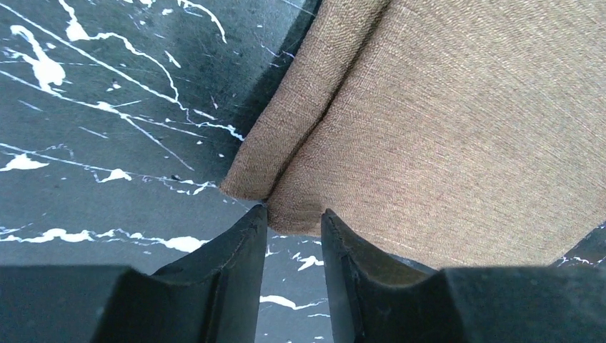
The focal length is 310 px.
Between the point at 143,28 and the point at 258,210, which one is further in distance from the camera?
the point at 258,210

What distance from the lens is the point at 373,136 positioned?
0.145 meters

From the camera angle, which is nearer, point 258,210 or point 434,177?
point 258,210

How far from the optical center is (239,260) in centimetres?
8.2

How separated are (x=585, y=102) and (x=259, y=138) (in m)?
0.179

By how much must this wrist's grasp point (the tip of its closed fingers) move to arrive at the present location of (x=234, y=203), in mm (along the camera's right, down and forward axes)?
(-29, -3, 6)

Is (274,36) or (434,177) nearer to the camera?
(274,36)

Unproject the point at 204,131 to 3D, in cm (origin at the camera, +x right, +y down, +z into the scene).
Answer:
(-4.0, -1.9, 13.4)

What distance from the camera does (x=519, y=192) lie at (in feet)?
0.644

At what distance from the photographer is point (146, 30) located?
11.0 cm

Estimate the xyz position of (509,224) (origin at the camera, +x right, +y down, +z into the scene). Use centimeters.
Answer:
(14.6, 3.4, 21.0)

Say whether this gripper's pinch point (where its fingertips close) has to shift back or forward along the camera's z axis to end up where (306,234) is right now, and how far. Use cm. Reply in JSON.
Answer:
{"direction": "forward", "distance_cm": 2.1}

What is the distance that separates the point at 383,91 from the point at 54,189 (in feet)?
0.486

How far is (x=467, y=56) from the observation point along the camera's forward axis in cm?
13.6

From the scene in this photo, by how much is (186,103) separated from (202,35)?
2.7 centimetres

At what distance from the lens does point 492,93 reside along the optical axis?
5.89 inches

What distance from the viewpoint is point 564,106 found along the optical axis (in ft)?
0.541

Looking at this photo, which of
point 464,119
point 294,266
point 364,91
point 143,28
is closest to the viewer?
point 143,28

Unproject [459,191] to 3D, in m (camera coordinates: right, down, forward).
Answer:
(0.096, 0.010, 0.181)

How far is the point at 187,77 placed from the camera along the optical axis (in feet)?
0.397

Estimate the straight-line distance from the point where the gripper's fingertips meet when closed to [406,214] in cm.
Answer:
7.2

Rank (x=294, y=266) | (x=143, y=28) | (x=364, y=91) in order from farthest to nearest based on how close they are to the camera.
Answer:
(x=294, y=266) → (x=364, y=91) → (x=143, y=28)

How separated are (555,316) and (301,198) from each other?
125mm

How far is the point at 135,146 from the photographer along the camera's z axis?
130mm

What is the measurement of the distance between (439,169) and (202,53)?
13.3 centimetres

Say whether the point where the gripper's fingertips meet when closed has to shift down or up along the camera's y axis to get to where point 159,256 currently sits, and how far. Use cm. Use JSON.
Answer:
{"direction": "down", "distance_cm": 2.5}

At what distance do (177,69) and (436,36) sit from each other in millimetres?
106
